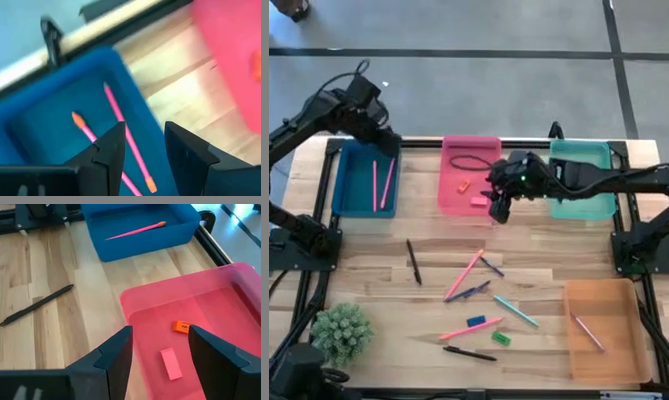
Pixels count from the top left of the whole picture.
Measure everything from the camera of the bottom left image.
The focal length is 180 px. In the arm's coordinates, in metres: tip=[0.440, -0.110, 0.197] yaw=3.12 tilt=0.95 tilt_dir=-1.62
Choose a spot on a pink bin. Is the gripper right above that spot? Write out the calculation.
Pink bin: pixel (251, 290)
Where the gripper would land: (149, 385)
Error right in the picture ≈ 0.211 m
Error up in the picture ≈ 0.174 m
Picture right, in the arm's axes = (cos(yaw), sin(yaw)) = (cos(3.12), sin(3.12)) = (-1.000, 0.022)
Picture up, in the arm's axes = (-sin(yaw), cos(yaw)) = (-0.022, -1.000)
Move = error right × picture right + error up × picture up = 0.211 × (-1.000, 0.022) + 0.174 × (-0.022, -1.000) = (-0.215, -0.169) m
Goal = tip + move = (0.440, -0.110) + (-0.215, -0.169) = (0.225, -0.279) m
Length of the move = √((-0.215)² + (-0.169)²) = 0.273 m
Lined up (within 0.02 m)? 0.273 ≥ 0.02, so no
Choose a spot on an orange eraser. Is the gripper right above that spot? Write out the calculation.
Orange eraser: pixel (182, 327)
Where the gripper would land: (149, 385)
Error right in the picture ≈ 0.062 m
Error up in the picture ≈ 0.097 m
Picture right, in the arm's axes = (cos(yaw), sin(yaw)) = (cos(3.12), sin(3.12)) = (-1.000, 0.022)
Picture up, in the arm's axes = (-sin(yaw), cos(yaw)) = (-0.022, -1.000)
Move = error right × picture right + error up × picture up = 0.062 × (-1.000, 0.022) + 0.097 × (-0.022, -1.000) = (-0.064, -0.096) m
Goal = tip + move = (0.440, -0.110) + (-0.064, -0.096) = (0.376, -0.206) m
Length of the move = √((-0.064)² + (-0.096)²) = 0.115 m
Lined up (within 0.02 m)? 0.115 ≥ 0.02, so no
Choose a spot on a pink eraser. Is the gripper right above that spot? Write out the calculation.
Pink eraser: pixel (171, 364)
Where the gripper would land: (149, 385)
Error right in the picture ≈ 0.036 m
Error up in the picture ≈ 0.032 m
Picture right, in the arm's axes = (cos(yaw), sin(yaw)) = (cos(3.12), sin(3.12)) = (-1.000, 0.022)
Picture up, in the arm's axes = (-sin(yaw), cos(yaw)) = (-0.022, -1.000)
Move = error right × picture right + error up × picture up = 0.036 × (-1.000, 0.022) + 0.032 × (-0.022, -1.000) = (-0.037, -0.031) m
Goal = tip + move = (0.440, -0.110) + (-0.037, -0.031) = (0.403, -0.141) m
Length of the move = √((-0.037)² + (-0.031)²) = 0.048 m
Lined up (within 0.02 m)? 0.048 ≥ 0.02, so no
